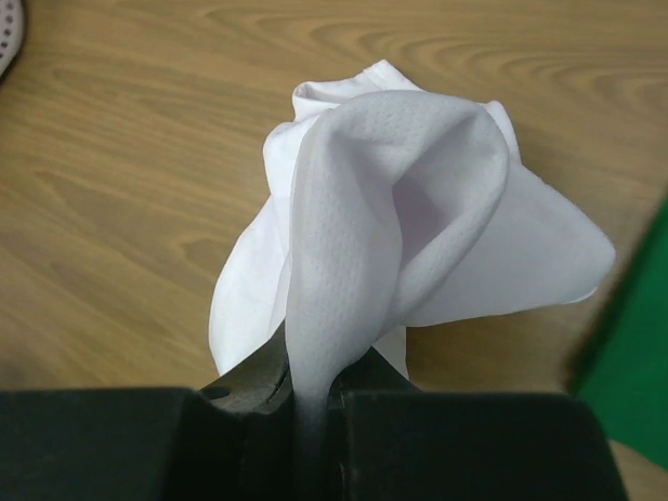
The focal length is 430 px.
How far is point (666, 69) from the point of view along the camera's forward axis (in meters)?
0.21

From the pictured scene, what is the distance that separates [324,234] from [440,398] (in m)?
0.05

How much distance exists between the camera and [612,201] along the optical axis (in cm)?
21.5

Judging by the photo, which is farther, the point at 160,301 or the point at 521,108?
the point at 160,301

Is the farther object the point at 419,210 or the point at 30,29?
the point at 30,29

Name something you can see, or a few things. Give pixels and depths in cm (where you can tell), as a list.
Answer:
- green t-shirt (640, 351): 19.7 cm
- white t-shirt (391, 209)

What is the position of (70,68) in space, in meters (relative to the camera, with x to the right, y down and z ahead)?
(-0.239, -0.165, 0.389)

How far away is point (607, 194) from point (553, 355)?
8.9 cm

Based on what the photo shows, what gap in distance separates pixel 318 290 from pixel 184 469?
0.169ft

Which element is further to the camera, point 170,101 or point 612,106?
point 170,101

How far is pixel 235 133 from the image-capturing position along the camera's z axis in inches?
12.31

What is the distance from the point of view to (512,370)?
0.23 m

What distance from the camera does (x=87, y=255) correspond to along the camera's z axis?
38.0 cm

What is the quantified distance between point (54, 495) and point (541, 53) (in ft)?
0.88

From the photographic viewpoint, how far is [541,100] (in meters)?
0.23

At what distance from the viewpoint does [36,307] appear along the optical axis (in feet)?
1.35

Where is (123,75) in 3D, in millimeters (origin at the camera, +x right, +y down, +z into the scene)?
(-177, -148, 361)

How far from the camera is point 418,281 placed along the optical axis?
0.10m
